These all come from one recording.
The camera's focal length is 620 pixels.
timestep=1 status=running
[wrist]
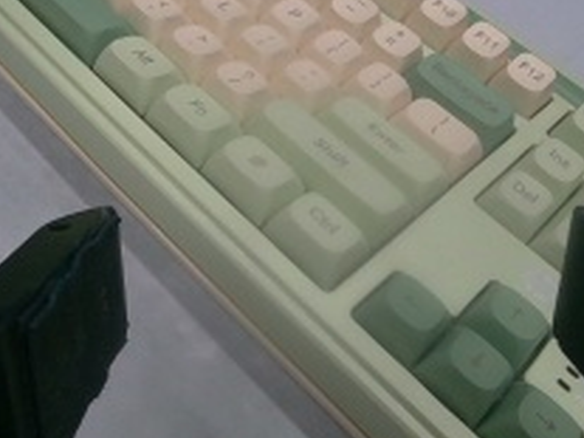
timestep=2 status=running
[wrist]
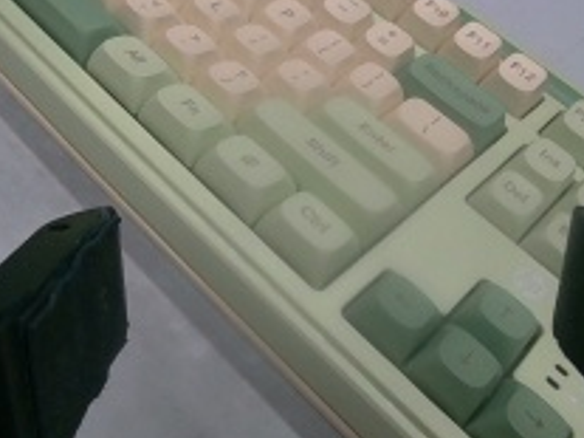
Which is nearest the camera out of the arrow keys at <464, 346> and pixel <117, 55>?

arrow keys at <464, 346>

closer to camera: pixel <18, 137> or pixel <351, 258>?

pixel <351, 258>

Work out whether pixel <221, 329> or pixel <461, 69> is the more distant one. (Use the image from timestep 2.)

pixel <461, 69>

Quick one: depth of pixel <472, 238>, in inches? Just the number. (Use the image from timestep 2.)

6.7

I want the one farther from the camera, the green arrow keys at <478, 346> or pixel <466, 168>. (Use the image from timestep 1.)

pixel <466, 168>

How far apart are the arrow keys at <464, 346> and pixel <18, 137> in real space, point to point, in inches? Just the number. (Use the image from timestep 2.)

5.4

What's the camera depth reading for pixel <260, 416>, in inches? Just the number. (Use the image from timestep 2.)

5.8

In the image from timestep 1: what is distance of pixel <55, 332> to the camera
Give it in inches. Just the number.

2.9

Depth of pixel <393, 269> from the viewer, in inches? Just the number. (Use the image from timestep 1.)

6.2

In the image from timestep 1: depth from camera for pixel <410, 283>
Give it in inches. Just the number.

5.8

